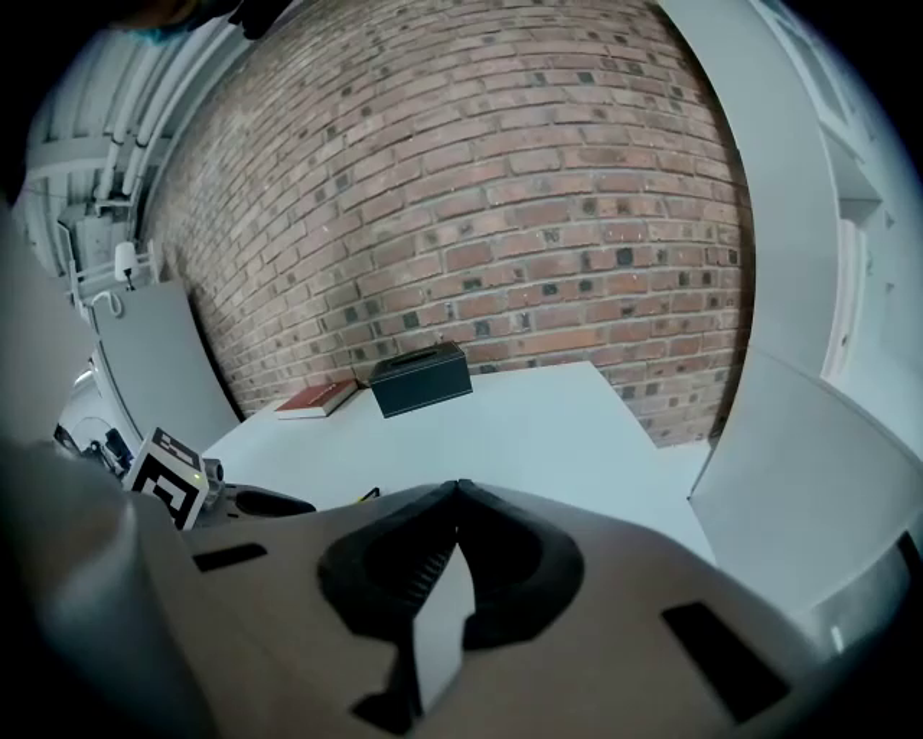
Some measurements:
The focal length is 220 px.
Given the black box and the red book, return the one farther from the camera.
the red book
